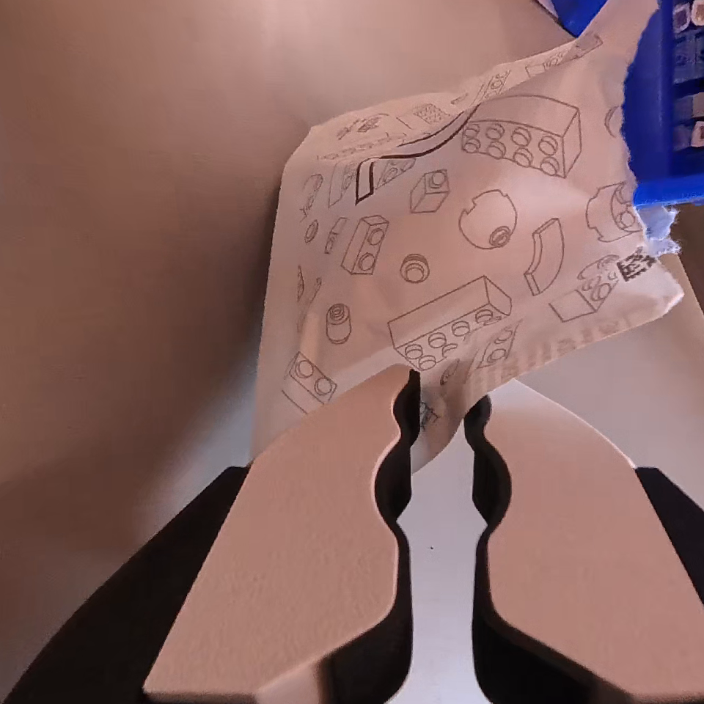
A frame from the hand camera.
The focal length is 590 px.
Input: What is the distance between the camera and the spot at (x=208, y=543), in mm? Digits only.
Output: 84
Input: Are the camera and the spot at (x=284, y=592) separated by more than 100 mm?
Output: No.
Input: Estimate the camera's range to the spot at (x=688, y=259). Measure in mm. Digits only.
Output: 440
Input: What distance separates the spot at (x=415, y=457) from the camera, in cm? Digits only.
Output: 13.0
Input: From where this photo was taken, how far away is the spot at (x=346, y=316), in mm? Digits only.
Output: 144
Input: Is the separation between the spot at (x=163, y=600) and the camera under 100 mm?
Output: Yes.
